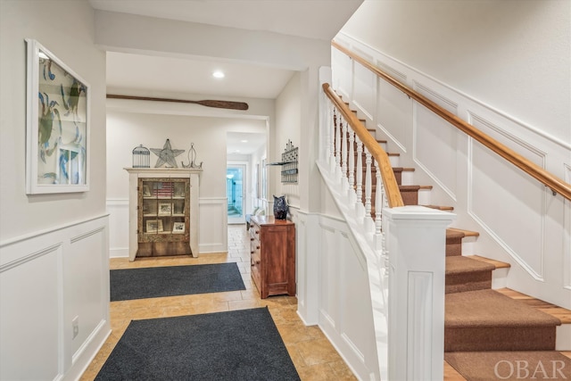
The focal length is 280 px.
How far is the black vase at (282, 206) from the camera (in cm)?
334.6
